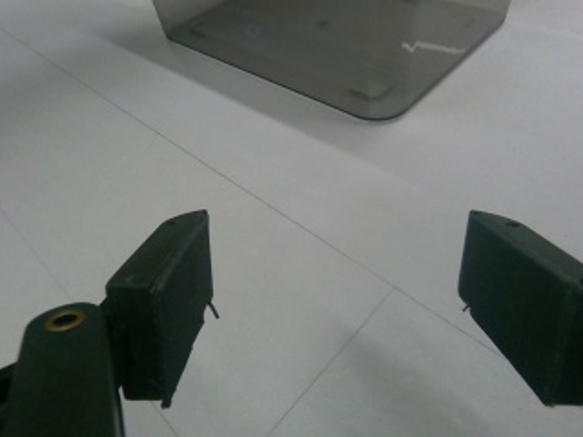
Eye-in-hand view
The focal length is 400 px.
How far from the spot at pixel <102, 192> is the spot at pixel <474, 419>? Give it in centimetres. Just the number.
20
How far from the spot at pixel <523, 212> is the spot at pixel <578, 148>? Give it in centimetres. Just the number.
6
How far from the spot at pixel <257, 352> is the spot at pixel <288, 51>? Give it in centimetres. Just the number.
17
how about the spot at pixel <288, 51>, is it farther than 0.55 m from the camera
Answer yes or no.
No.
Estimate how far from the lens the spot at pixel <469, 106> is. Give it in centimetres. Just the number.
23
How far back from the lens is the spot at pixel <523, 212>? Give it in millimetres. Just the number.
175
